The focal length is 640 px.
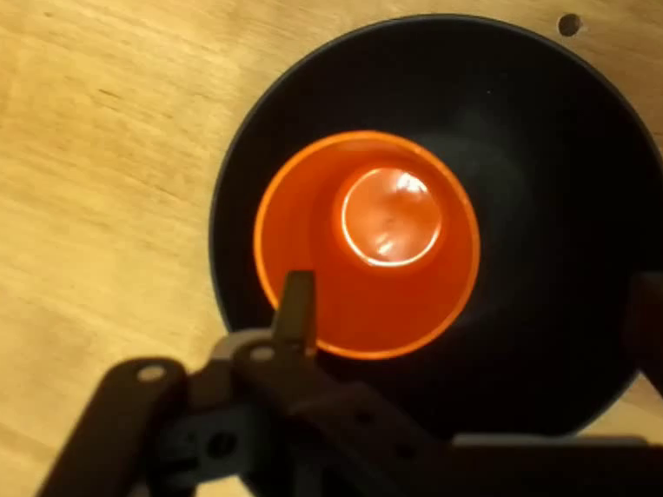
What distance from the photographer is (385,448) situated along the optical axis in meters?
0.086

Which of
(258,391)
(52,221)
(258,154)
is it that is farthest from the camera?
(52,221)

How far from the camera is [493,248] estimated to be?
291 mm

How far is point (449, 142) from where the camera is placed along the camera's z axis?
287 mm

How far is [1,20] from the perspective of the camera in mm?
318

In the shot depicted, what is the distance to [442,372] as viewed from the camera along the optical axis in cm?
29.2

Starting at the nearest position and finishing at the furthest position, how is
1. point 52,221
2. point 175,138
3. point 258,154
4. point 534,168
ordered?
point 258,154 → point 534,168 → point 175,138 → point 52,221

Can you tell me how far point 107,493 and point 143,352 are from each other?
0.264 metres

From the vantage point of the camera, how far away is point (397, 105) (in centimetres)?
27.8

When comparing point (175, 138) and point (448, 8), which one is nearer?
point (448, 8)

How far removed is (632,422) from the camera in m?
0.299

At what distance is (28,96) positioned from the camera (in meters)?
0.323

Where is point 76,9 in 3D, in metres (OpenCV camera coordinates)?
(-0.123, -0.115, 0.309)

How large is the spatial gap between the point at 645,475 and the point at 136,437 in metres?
0.073

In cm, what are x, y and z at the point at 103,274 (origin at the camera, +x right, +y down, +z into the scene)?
(-11.7, 1.3, 33.4)

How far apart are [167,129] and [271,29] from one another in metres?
0.070

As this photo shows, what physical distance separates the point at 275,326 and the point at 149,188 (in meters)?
0.211

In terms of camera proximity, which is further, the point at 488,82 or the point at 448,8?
the point at 448,8

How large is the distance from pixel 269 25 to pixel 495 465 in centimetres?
25.3

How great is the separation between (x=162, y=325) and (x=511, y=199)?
0.610 feet

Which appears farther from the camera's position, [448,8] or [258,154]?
[448,8]

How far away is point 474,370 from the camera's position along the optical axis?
0.286 m

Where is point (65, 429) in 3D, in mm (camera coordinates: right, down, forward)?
(-144, 98, 355)
